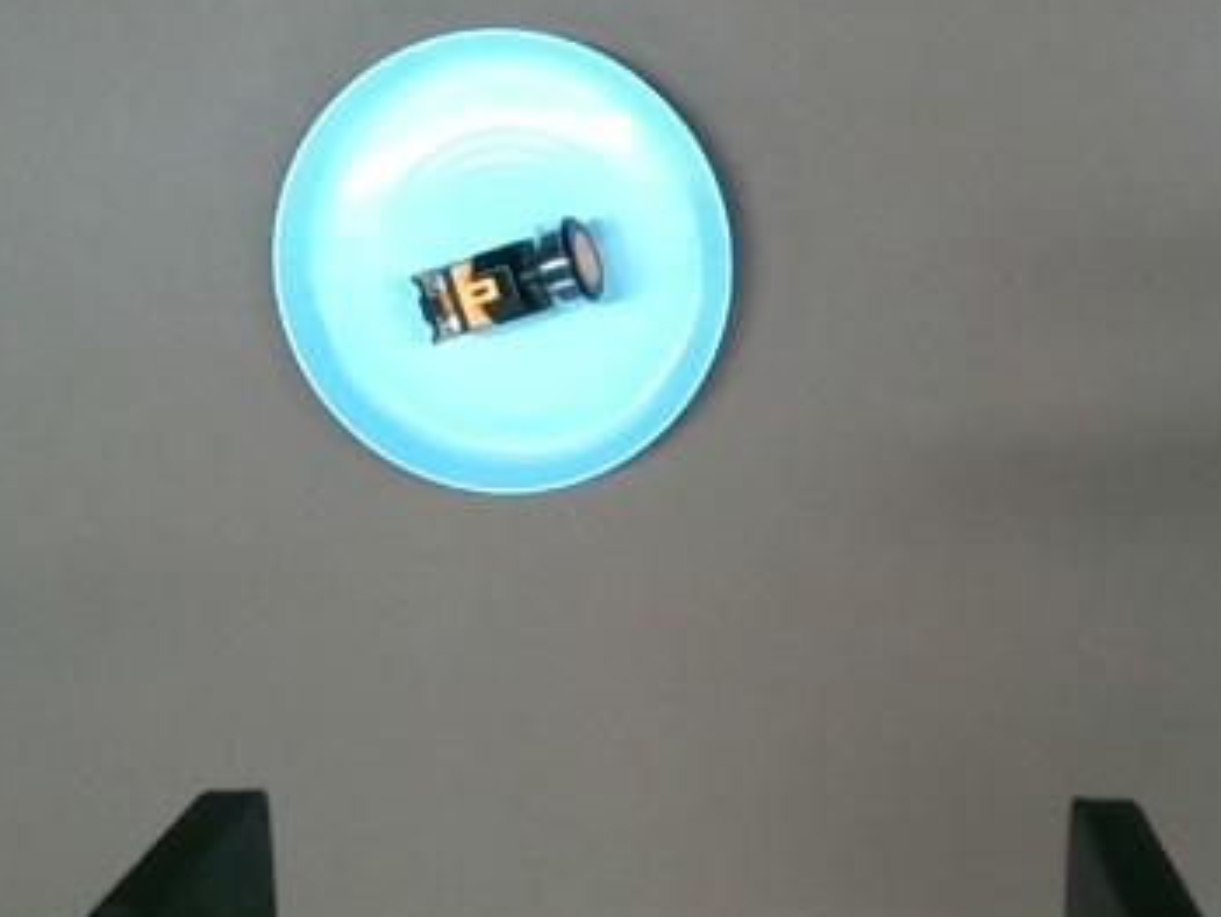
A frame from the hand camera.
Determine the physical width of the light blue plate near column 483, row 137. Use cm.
18.5
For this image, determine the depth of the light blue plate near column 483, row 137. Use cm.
54.2
